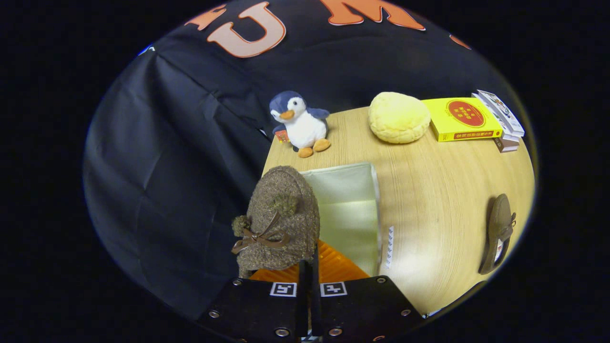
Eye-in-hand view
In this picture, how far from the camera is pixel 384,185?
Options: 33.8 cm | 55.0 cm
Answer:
33.8 cm
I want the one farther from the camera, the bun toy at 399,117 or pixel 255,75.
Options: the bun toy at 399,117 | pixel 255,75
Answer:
pixel 255,75
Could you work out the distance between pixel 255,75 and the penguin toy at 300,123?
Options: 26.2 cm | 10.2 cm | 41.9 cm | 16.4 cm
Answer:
41.9 cm
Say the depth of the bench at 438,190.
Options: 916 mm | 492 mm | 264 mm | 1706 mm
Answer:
264 mm
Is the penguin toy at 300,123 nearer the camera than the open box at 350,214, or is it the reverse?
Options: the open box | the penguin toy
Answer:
the open box
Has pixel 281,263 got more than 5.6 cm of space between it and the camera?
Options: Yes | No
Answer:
Yes
